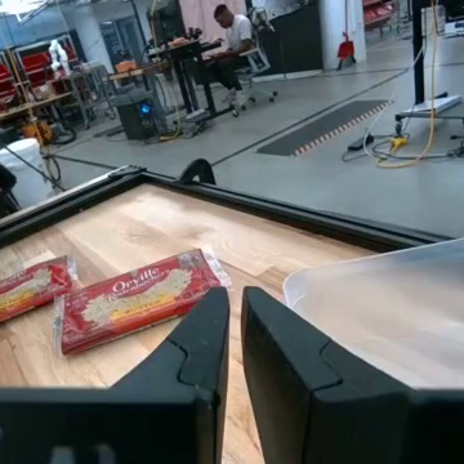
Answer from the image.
What's the horizontal offset of the red popcorn bag at <148, 295> from the tool tip in this view? Give it in cm.
left: 4.9
How far forward, along the gripper's axis, is the red popcorn bag at <148, 295> from the tips of the jaws? Give it in cm. Leave out the unit.
22.7
